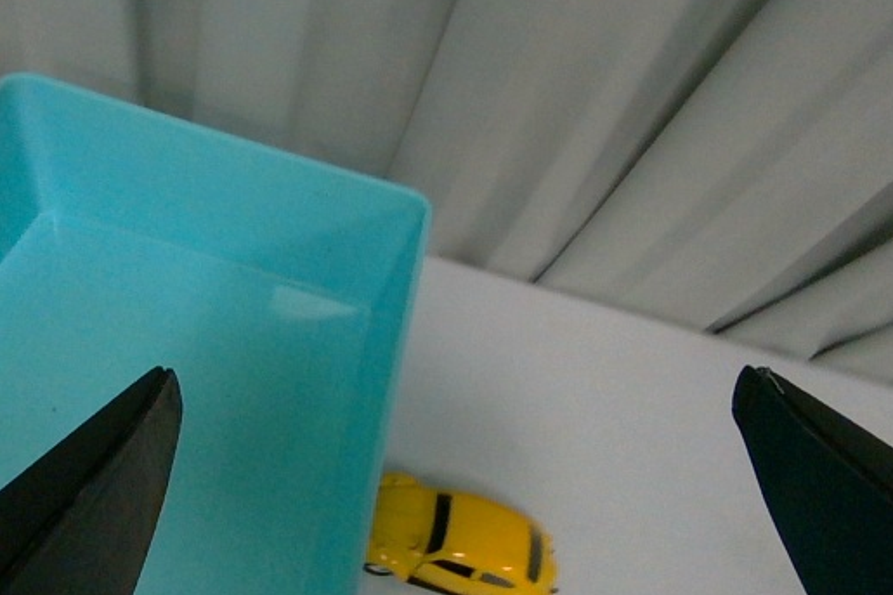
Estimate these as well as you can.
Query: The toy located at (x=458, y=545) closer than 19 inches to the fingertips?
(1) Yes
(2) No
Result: 1
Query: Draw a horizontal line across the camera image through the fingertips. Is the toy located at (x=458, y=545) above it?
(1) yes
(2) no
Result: 2
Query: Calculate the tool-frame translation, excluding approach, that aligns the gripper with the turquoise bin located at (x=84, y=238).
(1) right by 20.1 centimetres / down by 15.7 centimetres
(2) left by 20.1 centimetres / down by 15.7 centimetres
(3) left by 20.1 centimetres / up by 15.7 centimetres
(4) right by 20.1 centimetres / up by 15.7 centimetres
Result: 2
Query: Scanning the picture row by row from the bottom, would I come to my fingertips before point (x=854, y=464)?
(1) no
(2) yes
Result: 1
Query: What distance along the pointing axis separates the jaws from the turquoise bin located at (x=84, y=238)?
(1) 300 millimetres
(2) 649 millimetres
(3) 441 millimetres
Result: 1
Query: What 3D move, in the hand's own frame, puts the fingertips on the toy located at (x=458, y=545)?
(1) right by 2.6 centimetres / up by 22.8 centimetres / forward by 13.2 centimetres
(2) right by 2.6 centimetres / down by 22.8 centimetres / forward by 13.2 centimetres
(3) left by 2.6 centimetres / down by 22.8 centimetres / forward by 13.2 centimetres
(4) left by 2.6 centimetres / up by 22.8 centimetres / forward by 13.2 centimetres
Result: 2
